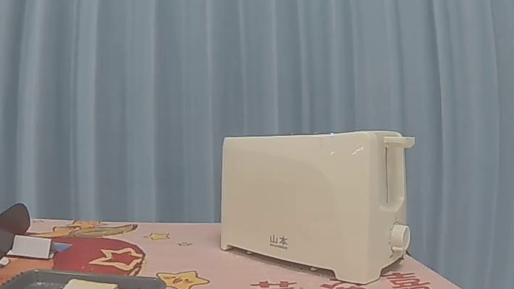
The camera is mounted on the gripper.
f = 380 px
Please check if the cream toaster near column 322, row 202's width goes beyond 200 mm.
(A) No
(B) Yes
A
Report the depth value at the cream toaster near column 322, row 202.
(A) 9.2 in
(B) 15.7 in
B
